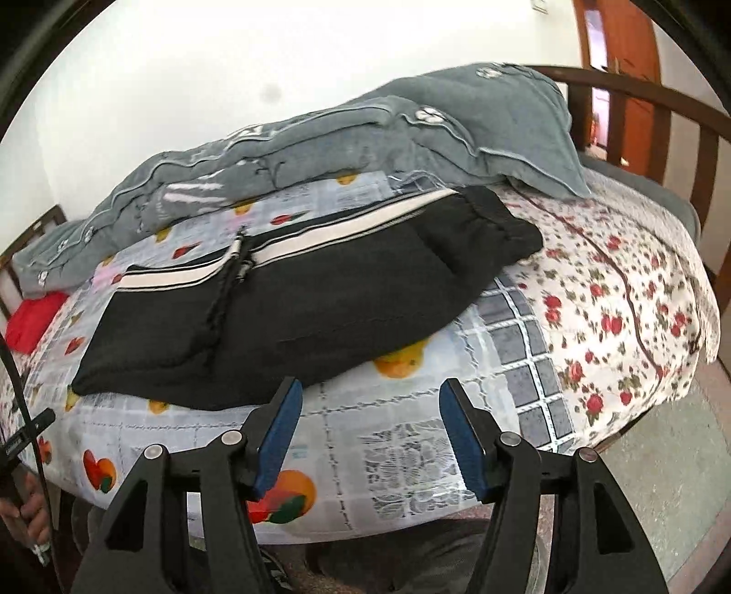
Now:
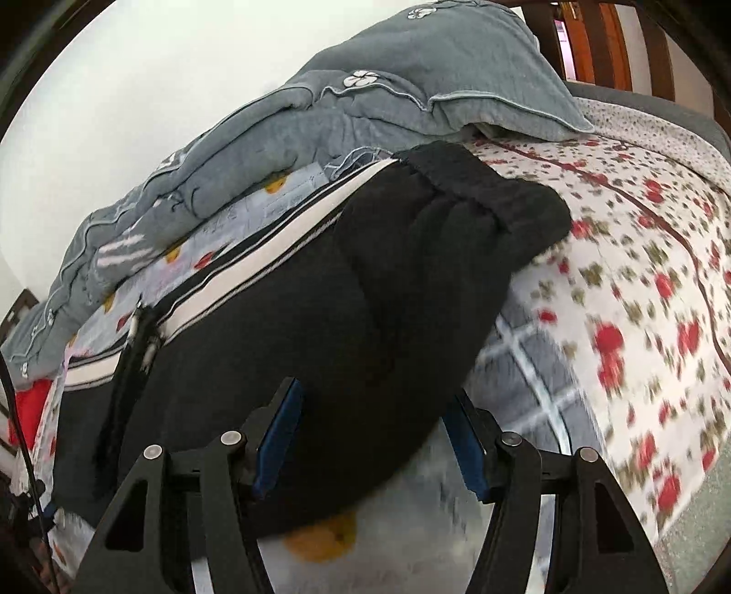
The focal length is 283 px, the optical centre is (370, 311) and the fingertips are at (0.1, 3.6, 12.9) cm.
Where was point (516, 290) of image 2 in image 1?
[508, 272]
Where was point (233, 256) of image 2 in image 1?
[327, 220]
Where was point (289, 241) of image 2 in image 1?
[378, 221]
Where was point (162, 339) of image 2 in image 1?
[253, 263]
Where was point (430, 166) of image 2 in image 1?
[477, 201]
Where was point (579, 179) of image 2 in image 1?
[563, 227]
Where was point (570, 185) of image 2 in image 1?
[557, 230]
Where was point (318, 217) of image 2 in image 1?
[401, 211]
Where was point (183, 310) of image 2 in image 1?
[276, 247]
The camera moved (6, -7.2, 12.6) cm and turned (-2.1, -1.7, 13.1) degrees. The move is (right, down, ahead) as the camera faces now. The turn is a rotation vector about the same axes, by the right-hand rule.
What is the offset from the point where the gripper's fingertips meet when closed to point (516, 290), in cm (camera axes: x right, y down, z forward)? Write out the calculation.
In image 1: (508, 272)
Lens distortion: too large to triangulate
Depth ≈ 13.5 cm
Right of the camera ≈ 7.7 cm
Down from the camera ≈ -1.1 cm
From the fingertips = (right, down, depth) - fingertips = (7.7, -1.1, 13.5) - (0.1, 3.6, 12.9) = (7.6, -4.7, 0.6) cm
Would the fingertips close on that exact spot? no
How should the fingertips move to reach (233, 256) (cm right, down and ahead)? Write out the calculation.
In image 1: (327, 220)
Lens distortion: too large to triangulate
Depth ≈ 25.7 cm
Right of the camera ≈ -13.8 cm
Down from the camera ≈ -5.5 cm
From the fingertips = (right, down, depth) - fingertips = (-13.8, -5.5, 25.7) - (0.1, 3.6, 12.9) = (-13.9, -9.1, 12.8) cm
Would the fingertips close on that exact spot? no
